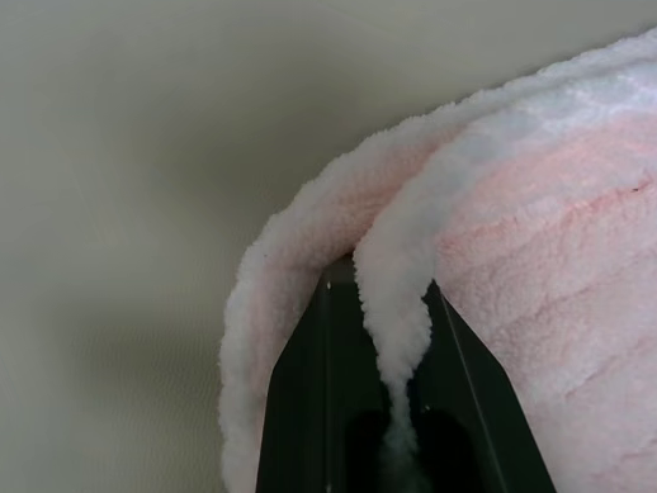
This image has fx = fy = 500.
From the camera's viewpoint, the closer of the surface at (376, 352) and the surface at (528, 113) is the surface at (376, 352).
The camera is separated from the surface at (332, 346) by 2.5 inches.
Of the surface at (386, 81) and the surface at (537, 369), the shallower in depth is the surface at (537, 369).
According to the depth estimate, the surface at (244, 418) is 3.3 inches from the camera.
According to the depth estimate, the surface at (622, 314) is 3.5 inches from the camera.
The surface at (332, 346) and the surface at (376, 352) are 0.2 inches apart.
